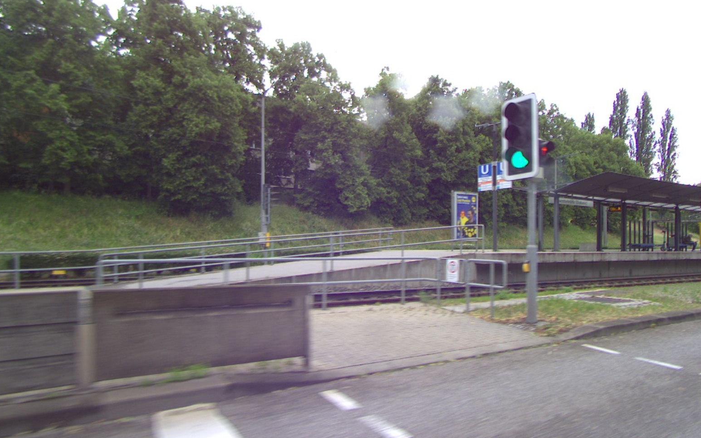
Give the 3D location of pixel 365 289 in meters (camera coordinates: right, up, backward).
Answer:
(0.39, -1.76, -11.41)

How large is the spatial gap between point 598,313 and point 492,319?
2057 mm

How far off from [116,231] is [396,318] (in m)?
22.7

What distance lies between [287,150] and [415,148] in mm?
12338

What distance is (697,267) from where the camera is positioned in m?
24.5

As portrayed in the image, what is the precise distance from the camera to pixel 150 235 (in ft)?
84.7

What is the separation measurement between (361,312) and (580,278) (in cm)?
1201

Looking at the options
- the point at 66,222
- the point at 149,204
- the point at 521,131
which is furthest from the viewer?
the point at 149,204

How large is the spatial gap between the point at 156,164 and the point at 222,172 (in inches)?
164

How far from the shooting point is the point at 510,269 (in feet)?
54.0

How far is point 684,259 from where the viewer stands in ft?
77.9

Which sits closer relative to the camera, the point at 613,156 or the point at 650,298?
the point at 650,298

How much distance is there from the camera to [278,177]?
47724 millimetres

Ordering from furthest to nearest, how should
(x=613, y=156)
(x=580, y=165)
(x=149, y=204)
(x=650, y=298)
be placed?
(x=613, y=156)
(x=580, y=165)
(x=149, y=204)
(x=650, y=298)

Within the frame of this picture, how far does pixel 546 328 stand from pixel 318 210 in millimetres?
31409

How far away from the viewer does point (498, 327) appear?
7062mm

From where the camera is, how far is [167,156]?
28.5m

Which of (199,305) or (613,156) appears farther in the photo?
(613,156)

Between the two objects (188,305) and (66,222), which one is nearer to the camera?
(188,305)

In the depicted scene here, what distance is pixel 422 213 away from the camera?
44.9 m

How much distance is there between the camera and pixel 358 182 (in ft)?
120

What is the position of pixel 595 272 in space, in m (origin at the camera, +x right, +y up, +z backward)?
(10.55, -2.20, -19.38)

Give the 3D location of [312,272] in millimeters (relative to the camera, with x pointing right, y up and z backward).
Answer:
(-1015, -1372, -11795)
